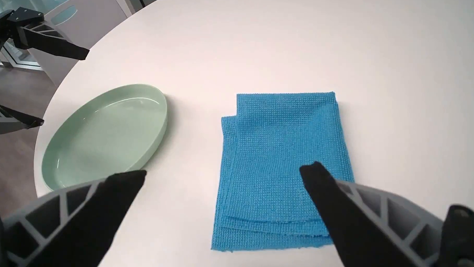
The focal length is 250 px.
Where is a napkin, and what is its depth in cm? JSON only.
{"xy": [280, 176], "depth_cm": 21.9}
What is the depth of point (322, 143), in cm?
22.4
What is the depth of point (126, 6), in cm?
130.2
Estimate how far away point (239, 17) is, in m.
0.504
